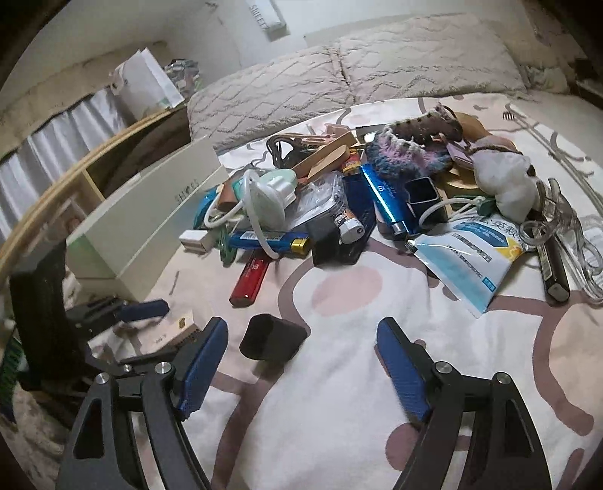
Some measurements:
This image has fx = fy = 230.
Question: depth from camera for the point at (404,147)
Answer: 154mm.

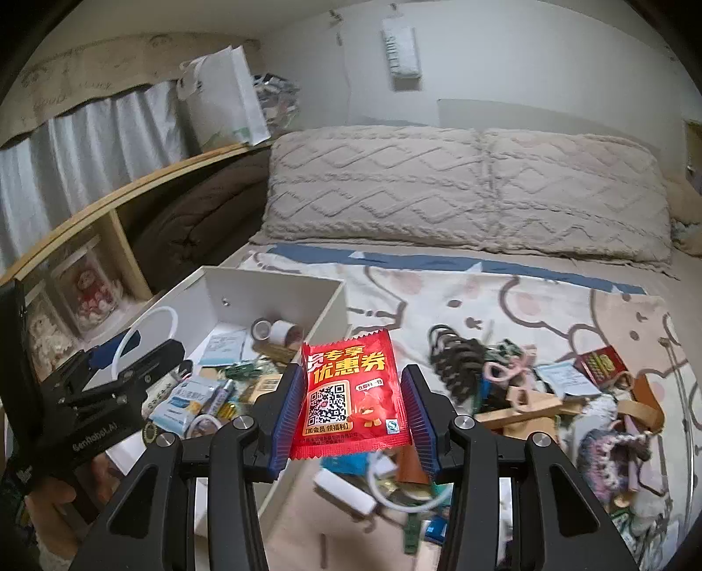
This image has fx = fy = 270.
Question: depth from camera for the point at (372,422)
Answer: 101mm.

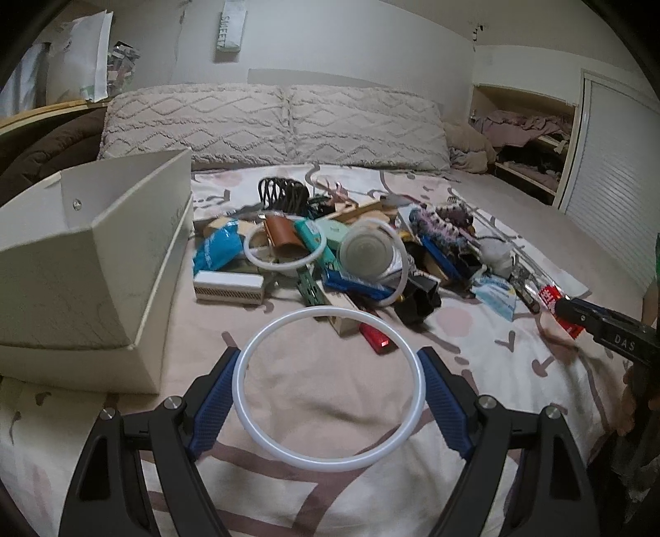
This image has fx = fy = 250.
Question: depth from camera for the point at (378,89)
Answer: 787mm.

